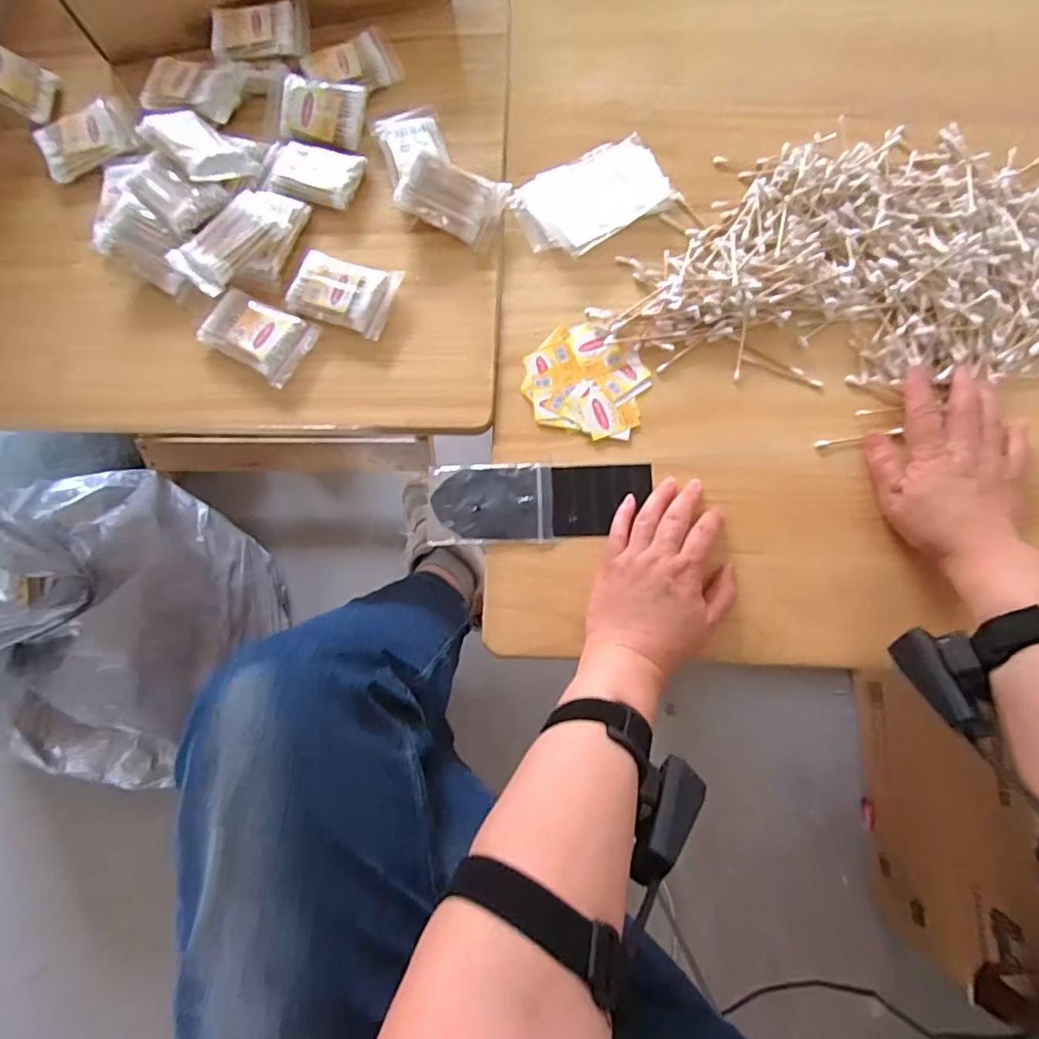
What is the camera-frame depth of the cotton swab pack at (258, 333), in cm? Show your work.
Opposite edges: (214, 306), (303, 360)
Actual span across the view ≈ 8.9 cm
Span in the image = sqrt((303 - 214)^2 + (360 - 306)^2) = 104 px
Focal length ≈ 570 px
Distance from the camera = focal length * actual span / span in the image = 570 * 8.9 / 104 = 48.8 cm
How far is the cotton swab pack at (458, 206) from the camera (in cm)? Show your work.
Opposite edges: (404, 172), (499, 221)
Actual span across the view ≈ 9.4 cm
Span in the image = sqrt((499 - 404)^2 + (221 - 172)^2) = 107 px
Distance from the camera = focal length * actual span / span in the image = 570 * 9.4 / 107 = 50.1 cm
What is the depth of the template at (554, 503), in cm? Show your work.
Opposite edges: (429, 500), (645, 500)
Actual span across the view ≈ 17.8 cm
Span in the image = 645 - 429 = 216 px
Distance from the camera = focal length * actual span / span in the image = 570 * 17.8 / 216 = 47.0 cm
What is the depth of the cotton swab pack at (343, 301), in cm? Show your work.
Opposite edges: (295, 275), (390, 309)
Actual span across the view ≈ 8.8 cm
Span in the image = sqrt((390 - 295)^2 + (309 - 275)^2) = 101 px
Distance from the camera = focal length * actual span / span in the image = 570 * 8.8 / 101 = 49.7 cm
